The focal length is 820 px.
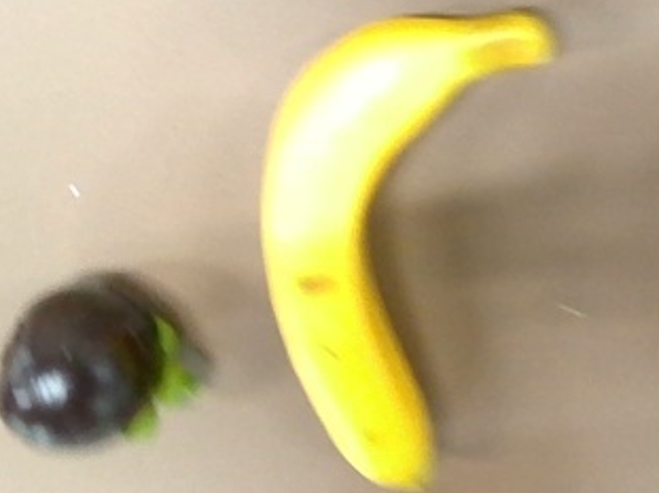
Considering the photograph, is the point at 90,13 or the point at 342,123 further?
the point at 90,13

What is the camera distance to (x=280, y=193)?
0.873 ft

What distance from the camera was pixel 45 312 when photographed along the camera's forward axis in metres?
0.312

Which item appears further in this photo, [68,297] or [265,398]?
[265,398]

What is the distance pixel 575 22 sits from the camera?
252 mm

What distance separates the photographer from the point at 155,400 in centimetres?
33.0

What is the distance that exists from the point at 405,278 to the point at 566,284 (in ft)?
0.196

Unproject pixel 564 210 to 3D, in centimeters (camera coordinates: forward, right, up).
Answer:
(28.1, 8.3, 1.3)

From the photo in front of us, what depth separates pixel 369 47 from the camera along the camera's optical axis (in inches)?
9.65

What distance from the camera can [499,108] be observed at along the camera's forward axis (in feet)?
0.889

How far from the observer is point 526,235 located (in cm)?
28.9

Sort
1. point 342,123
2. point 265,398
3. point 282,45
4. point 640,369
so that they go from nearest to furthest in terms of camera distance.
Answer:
point 342,123, point 282,45, point 640,369, point 265,398

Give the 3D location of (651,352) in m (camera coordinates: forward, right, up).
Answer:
(0.297, 0.121, -0.040)

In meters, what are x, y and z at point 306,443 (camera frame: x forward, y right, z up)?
(0.357, -0.009, -0.084)

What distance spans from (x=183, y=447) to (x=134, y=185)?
125mm

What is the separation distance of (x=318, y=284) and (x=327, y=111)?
5.9cm

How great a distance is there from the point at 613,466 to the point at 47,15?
0.899 feet

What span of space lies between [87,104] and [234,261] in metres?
0.078

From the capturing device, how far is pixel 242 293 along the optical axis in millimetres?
330

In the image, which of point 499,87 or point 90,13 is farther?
point 90,13

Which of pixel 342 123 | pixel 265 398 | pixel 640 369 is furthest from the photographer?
pixel 265 398

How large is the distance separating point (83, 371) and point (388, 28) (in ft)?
0.532

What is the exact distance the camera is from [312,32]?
0.276 meters
